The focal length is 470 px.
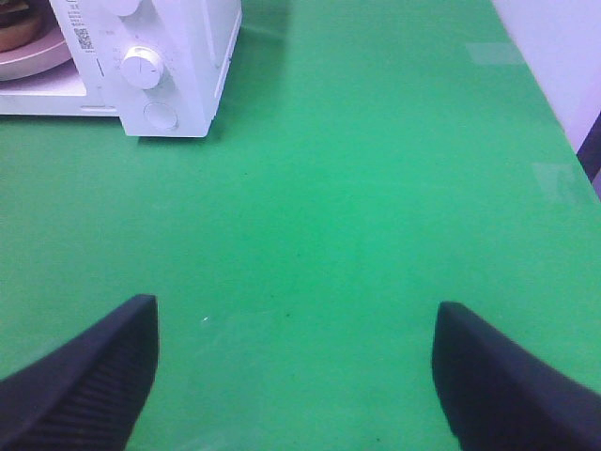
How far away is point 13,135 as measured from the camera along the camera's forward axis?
55.0cm

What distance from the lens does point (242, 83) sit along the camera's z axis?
60.9cm

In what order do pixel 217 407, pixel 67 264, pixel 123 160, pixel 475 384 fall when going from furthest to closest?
pixel 123 160, pixel 67 264, pixel 217 407, pixel 475 384

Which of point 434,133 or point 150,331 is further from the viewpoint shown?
point 434,133

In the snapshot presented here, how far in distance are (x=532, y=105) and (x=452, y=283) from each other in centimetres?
28.9

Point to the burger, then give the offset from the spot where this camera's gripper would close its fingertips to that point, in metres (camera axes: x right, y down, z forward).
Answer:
[15, 23], offset (-0.314, -0.235, 0.401)

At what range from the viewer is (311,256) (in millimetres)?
428

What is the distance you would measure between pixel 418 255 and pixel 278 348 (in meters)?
0.153

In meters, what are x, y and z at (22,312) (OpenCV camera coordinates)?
(-0.233, 0.087, 0.396)

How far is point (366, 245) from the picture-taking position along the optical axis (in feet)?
1.428

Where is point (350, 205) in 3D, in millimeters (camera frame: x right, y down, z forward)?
(50, -3, 468)

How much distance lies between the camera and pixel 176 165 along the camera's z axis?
1.675ft

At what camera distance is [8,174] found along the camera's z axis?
1.657 ft

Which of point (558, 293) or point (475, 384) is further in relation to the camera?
point (558, 293)

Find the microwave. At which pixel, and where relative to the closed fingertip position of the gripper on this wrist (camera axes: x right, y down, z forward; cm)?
[188, 57], offset (-10.7, -17.4, 32.6)

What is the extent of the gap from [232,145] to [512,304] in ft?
1.066

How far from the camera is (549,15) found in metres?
0.588

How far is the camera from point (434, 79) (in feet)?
1.996

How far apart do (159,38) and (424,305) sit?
335mm
